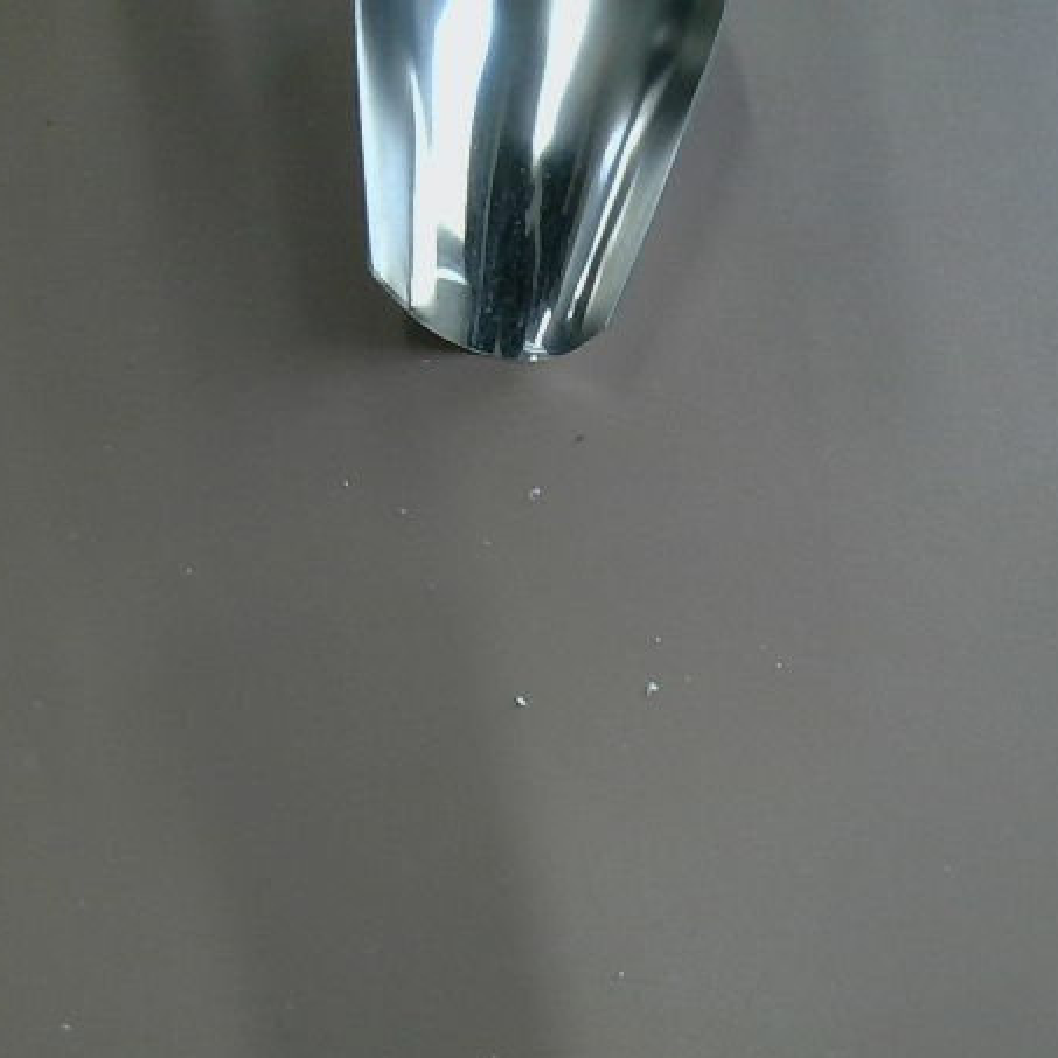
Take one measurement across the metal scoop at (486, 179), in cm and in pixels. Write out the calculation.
Physical span ~ 8.2 cm
Endpoints: (365, 179), (664, 179)
Span in the image = 664 - 365 = 299 px
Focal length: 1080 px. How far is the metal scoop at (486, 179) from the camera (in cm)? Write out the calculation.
Depth = focal length * physical span / span in the image = 1080 * 8.2 / 299 = 29.6 cm
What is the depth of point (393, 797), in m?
0.327
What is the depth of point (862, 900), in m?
0.327
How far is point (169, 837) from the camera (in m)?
0.328
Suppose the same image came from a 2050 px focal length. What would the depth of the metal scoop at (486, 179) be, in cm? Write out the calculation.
Depth = focal length * physical span / span in the image = 2050 * 8.2 / 299 = 56.2 cm
